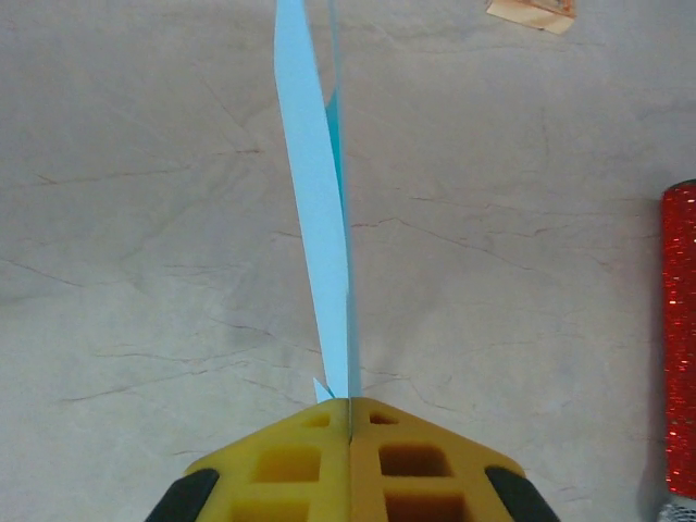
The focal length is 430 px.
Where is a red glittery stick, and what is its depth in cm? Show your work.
Position in the image: (680, 198)
Opposite edges: (679, 184), (679, 494)
Size in pixels = 494 − 184 = 310 px
Physical size ≈ 18.2 cm
Distance from the camera = focal length × physical size / size in pixels = 430 × 18.2 / 310 = 25.2 cm
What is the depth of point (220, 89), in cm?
22.5
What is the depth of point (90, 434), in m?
0.18
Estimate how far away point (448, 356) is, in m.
0.23
